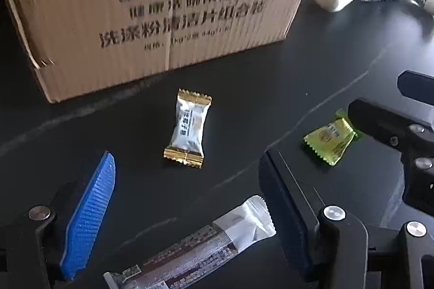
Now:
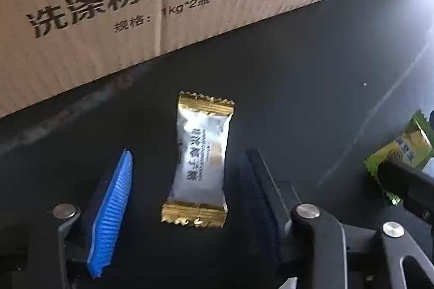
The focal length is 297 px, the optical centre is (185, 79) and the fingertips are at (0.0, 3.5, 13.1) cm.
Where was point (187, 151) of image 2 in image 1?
[181, 120]
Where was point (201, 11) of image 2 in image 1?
[194, 43]
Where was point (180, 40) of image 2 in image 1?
[180, 61]
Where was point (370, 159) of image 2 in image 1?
[308, 136]
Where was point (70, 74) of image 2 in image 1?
[114, 75]
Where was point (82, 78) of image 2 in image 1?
[120, 79]
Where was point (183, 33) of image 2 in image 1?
[183, 56]
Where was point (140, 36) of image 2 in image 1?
[157, 56]
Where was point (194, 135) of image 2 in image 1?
[185, 112]
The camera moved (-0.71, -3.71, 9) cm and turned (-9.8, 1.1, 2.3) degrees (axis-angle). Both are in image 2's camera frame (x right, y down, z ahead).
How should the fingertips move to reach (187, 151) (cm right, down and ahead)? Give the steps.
Same point in image 1: (181, 120)
Lens distortion: small
With the camera's turn undone = (181, 120) rotated by (9.8, -1.1, -2.3) degrees = (176, 69)
Parallax in y = 69 - 151 = -82 px
Pixels from centre = 69 - 79 = -10 px
Depth = (focal length * move down - pixels from centre * move ahead) / parallax = (297 * (-3.71) - (-10) * 9) / (-82) = (-1101.87 - (-90)) / (-82) = -1011.87 / (-82) = 12.3 cm
Right of the camera = (x - centre x) * depth / focal length = (187 - 185) * 12.3 / 297 = 0.1 cm
Down from the camera = (y - centre y) * depth / focal length = (151 - 79) * 12.3 / 297 = 3.0 cm
From the fingertips = (right, down, depth) - fingertips = (0.1, 3.0, 12.3) - (0.0, 3.5, 13.1) = (0.1, -0.5, -0.8) cm
Between the fingers? yes
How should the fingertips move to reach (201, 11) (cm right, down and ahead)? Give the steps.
Same point in image 1: (194, 43)
Lens distortion: small
With the camera's turn undone = (194, 43) rotated by (9.8, -1.1, -2.3) degrees = (186, -10)
Parallax in y = -10 - 11 = -21 px
Pixels from centre = -10 - 79 = -89 px
Depth = (focal length * move down - pixels from centre * move ahead) / parallax = (297 * (-3.71) - (-89) * 9) / (-21) = (-1101.87 - (-801)) / (-21) = -300.87 / (-21) = 14.3 cm
Right of the camera = (x - centre x) * depth / focal length = (201 - 185) * 14.3 / 297 = 0.8 cm
Down from the camera = (y - centre y) * depth / focal length = (11 - 79) * 14.3 / 297 = -3.3 cm
From the fingertips = (right, down, depth) - fingertips = (0.8, -3.3, 14.3) - (0.0, 3.5, 13.1) = (0.8, -6.8, 1.2) cm
Between the fingers? no
